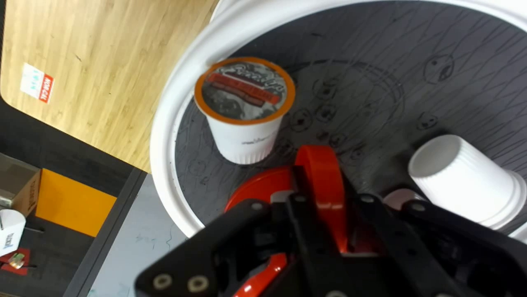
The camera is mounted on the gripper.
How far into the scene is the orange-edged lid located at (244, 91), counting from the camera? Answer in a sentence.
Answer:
The z-distance from the camera to the orange-edged lid located at (244, 91) is 14.4 cm.
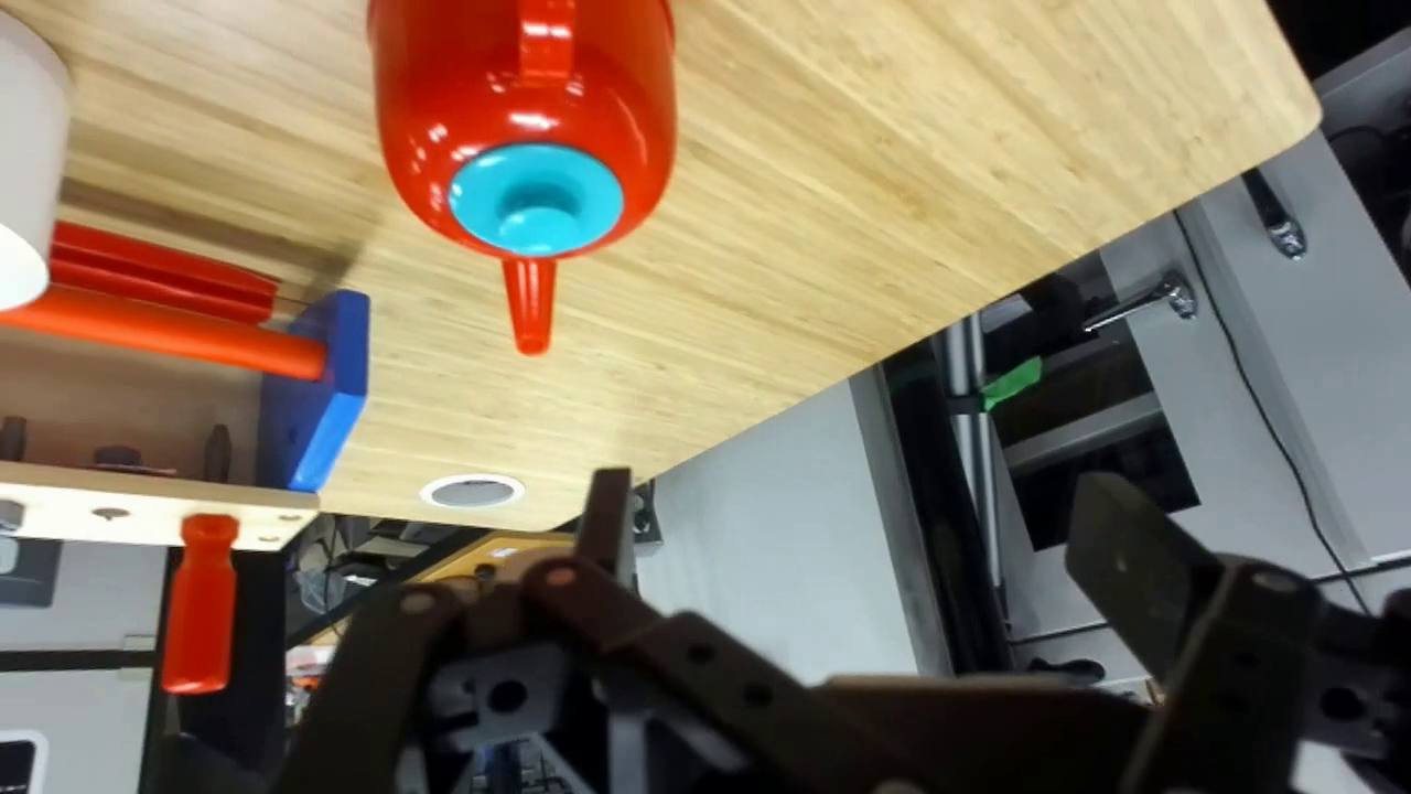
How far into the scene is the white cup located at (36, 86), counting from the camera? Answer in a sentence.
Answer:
The z-distance from the camera to the white cup located at (36, 86) is 27.7 cm.
